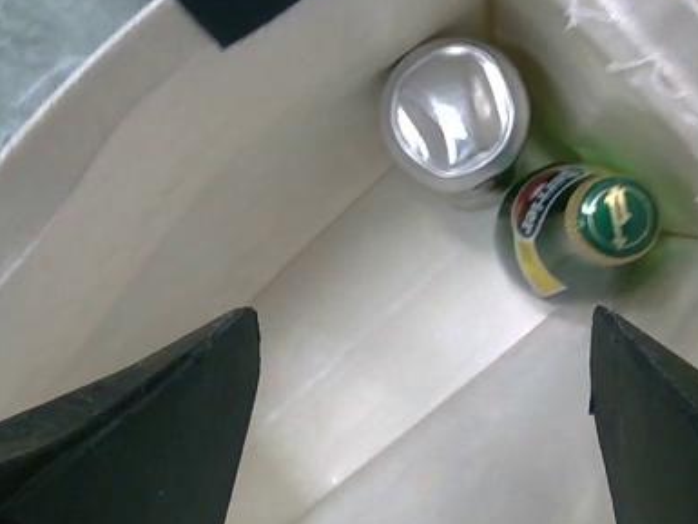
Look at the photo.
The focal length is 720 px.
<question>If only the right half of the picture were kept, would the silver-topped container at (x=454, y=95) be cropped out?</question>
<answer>no</answer>
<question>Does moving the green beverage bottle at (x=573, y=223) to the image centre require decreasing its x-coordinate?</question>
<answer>yes</answer>
